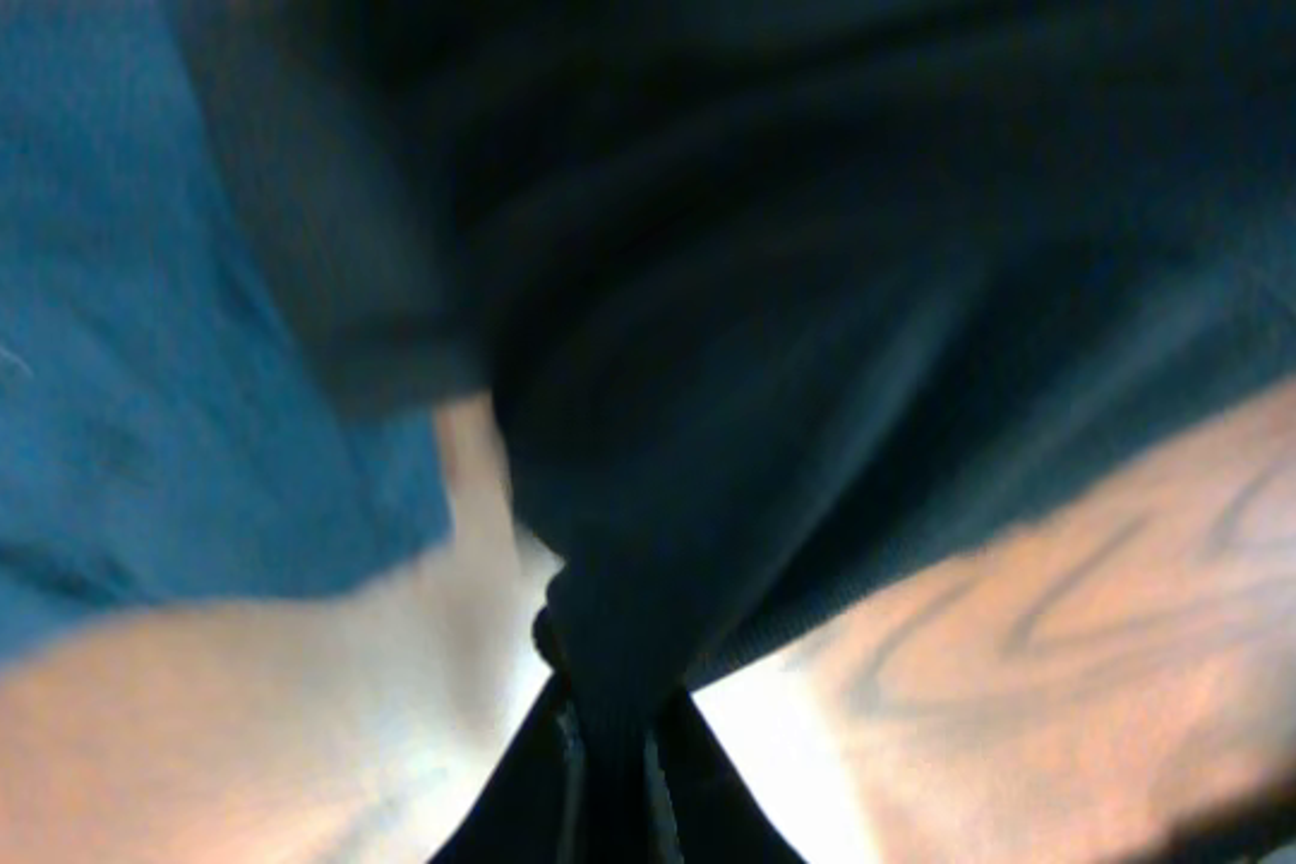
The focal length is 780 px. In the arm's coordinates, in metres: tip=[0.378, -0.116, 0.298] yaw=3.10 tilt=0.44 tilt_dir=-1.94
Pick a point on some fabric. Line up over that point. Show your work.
Fabric: at (106, 464)
Spot straight below the gripper: (522, 474)
Error right in the image ≈ -0.158 m
Error up in the image ≈ 0.011 m
Image right, in the arm's axes = (cos(yaw), sin(yaw)) = (cos(3.10), sin(3.10)) = (-0.999, 0.042)
Image up, in the arm's axes = (-sin(yaw), cos(yaw)) = (-0.042, -0.999)
Move = error right * image right + error up * image up = -0.158 * (-0.999, 0.042) + 0.011 * (-0.042, -0.999) = (0.157, -0.018) m
Target = tip + move = (0.378, -0.116) + (0.157, -0.018) = (0.535, -0.134) m
Distance to move = sqrt(0.157^2 + (-0.018)^2) = 0.158 m
Already lined up (within 0.02 m)? 0.158 >= 0.02, so no
